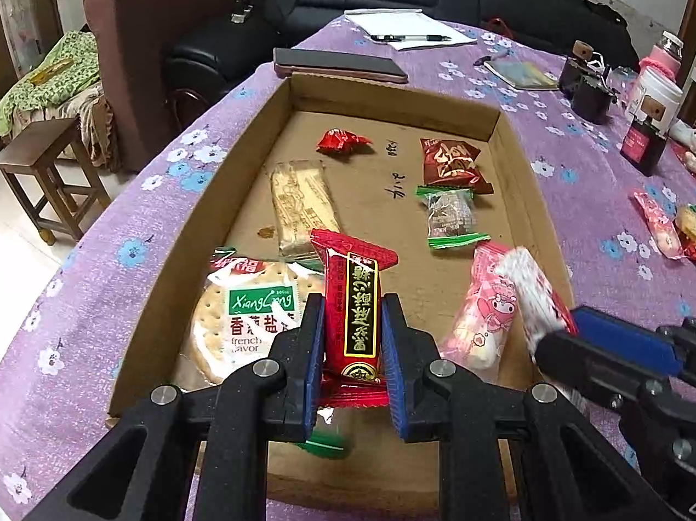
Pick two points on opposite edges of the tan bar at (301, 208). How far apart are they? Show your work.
Actual size ≈ 3.7 cm
Edges: (274, 213), (332, 204)
Size in pixels = √((332 - 274)² + (213 - 204)²) = 59 px
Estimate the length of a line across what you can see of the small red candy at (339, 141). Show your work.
Actual size ≈ 4.0 cm
Edges: (320, 141), (370, 141)
Size in pixels = 370 - 320 = 50 px
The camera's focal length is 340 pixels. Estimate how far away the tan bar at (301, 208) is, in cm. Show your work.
Distance = focal length · actual size / size in pixels = 340 · 3.7 / 59 = 21.3 cm
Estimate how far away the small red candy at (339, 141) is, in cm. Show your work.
Distance = focal length · actual size / size in pixels = 340 · 4.0 / 50 = 27.2 cm
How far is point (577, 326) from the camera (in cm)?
10.8
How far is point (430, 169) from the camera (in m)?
0.246
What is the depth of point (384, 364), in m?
0.097
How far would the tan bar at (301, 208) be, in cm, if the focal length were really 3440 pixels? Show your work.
Distance = focal length · actual size / size in pixels = 3440 · 3.7 / 59 = 215.7 cm
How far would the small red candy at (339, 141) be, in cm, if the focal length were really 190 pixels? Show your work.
Distance = focal length · actual size / size in pixels = 190 · 4.0 / 50 = 15.2 cm
